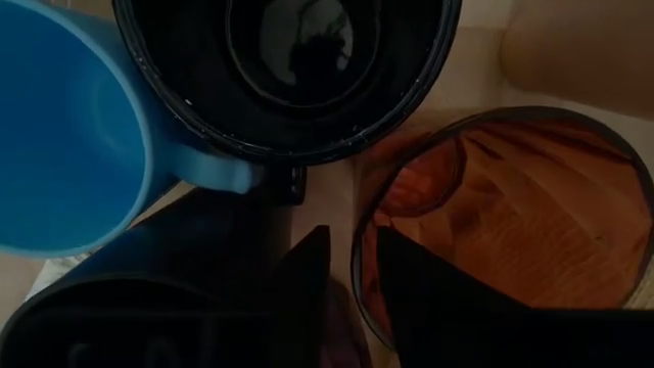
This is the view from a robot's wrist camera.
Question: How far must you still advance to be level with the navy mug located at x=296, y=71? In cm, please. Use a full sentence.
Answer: The gripper's remaining advance to be level with the navy mug located at x=296, y=71 is 10 centimetres.

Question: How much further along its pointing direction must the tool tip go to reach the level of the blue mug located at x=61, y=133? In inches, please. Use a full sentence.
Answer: The approach depth from the fingertips to the blue mug located at x=61, y=133 is about 2 inches.

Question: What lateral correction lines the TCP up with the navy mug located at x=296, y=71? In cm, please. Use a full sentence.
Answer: The lateral move that lines the hand up with the navy mug located at x=296, y=71 is 3 centimetres to the left.

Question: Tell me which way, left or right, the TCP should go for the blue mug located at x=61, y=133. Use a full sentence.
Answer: The blue mug located at x=61, y=133 lies to the gripper's left.

